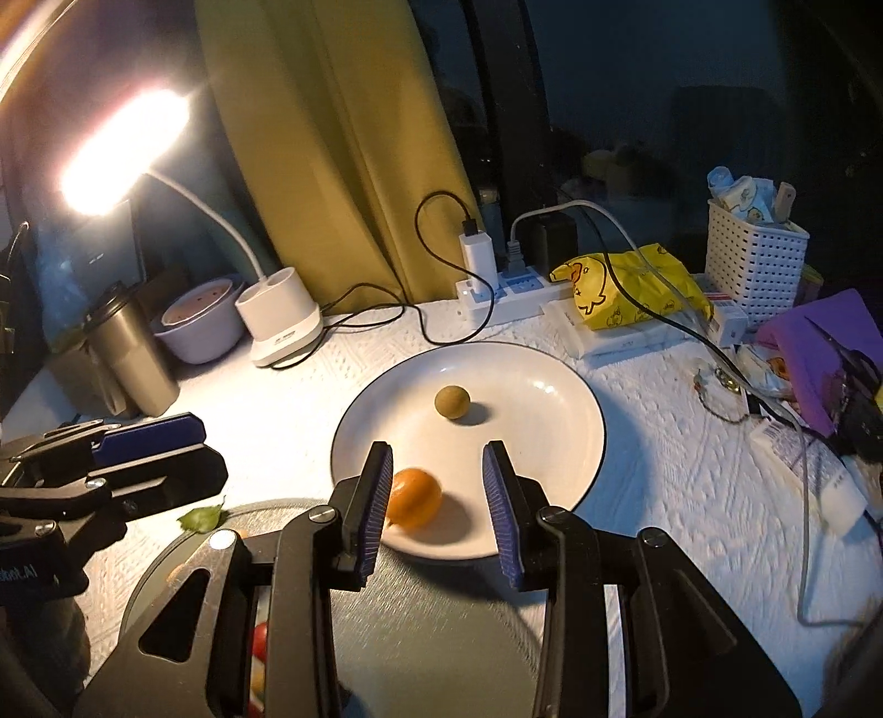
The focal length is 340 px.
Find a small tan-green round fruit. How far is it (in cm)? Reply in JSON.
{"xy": [453, 401], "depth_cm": 24.3}
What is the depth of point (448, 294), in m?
0.412
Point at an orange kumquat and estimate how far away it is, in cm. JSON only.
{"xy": [414, 497], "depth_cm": 17.1}
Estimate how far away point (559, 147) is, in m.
0.343
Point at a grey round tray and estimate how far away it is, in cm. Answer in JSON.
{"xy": [419, 624], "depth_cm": 13.8}
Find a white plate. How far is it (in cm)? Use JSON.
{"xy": [558, 436], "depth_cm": 21.1}
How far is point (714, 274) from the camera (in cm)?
27.4
